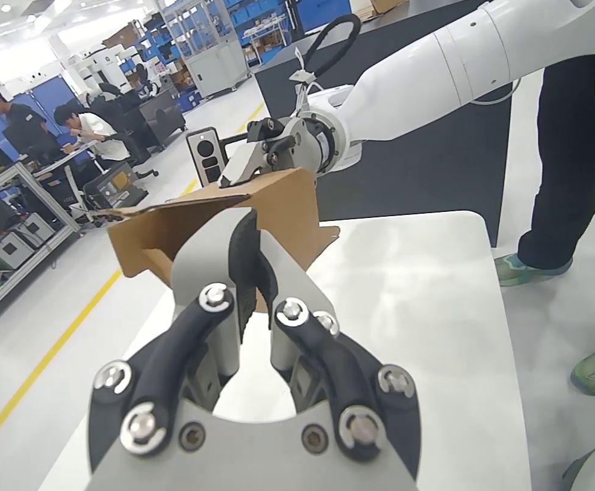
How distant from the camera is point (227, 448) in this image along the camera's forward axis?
0.181 feet

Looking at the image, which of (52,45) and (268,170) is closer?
(268,170)

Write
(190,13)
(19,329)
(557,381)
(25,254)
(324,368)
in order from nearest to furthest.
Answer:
(324,368), (557,381), (19,329), (25,254), (190,13)

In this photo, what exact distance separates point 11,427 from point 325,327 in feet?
6.953

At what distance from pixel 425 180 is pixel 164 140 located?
393.6cm

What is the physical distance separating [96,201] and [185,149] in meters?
1.453

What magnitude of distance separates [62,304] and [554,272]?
2.794 m

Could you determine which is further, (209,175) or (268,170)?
(209,175)

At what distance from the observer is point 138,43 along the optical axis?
15.982 feet

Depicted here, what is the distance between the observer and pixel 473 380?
34.1cm

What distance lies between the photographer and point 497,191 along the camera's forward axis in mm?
1072

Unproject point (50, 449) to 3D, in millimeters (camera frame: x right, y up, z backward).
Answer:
(-1112, -941, -1124)

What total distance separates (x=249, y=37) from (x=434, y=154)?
5614 millimetres

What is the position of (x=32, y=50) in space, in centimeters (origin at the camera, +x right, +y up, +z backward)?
(-494.0, 369.3, -437.8)

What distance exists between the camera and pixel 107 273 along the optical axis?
2024 millimetres

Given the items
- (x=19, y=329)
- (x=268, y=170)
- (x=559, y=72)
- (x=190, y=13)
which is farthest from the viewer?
(x=190, y=13)

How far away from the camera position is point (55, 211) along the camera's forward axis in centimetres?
245.4

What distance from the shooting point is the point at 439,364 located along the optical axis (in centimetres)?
36.3

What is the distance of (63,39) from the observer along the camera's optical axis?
184.66 inches

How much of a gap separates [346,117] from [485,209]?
1020 millimetres

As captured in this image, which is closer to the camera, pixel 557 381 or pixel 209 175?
pixel 209 175

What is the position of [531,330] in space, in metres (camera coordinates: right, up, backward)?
(0.770, -0.279, -1.036)

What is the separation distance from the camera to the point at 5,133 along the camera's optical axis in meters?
2.153
